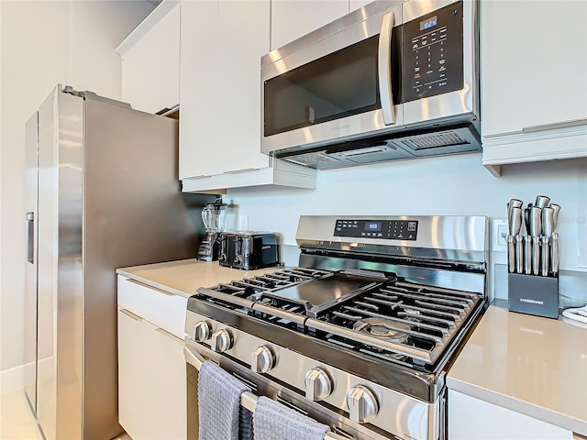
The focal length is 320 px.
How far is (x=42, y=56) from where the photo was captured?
238cm

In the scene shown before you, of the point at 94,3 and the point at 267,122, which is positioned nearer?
the point at 267,122

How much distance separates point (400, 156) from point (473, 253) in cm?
47

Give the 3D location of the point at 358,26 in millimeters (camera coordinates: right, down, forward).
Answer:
(218, -653, 1061)

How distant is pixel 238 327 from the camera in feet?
3.08

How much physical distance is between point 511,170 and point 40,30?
10.5 feet

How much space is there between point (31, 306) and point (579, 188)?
2.82m

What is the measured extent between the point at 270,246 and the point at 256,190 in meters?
0.40

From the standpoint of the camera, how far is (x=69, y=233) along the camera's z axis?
5.08 ft

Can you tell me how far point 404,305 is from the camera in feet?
3.07

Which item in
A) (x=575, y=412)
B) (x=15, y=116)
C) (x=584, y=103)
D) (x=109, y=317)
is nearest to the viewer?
(x=575, y=412)

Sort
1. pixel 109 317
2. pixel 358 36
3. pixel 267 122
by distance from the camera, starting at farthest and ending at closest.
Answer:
1. pixel 109 317
2. pixel 267 122
3. pixel 358 36

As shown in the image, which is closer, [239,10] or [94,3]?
[239,10]

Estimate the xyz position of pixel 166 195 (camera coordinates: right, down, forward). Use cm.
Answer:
(-77, -15, 191)

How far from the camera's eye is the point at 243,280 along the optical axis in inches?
52.6

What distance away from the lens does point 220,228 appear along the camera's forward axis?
210 cm

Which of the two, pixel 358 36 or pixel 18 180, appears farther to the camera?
pixel 18 180

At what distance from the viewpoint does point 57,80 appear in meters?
2.44

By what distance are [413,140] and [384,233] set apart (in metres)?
0.38

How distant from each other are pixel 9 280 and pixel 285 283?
7.43 feet

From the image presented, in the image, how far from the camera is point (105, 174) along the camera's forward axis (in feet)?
5.38

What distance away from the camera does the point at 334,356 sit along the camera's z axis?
2.29 ft

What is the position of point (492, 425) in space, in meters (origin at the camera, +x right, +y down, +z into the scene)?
(0.36, 0.37, 0.57)
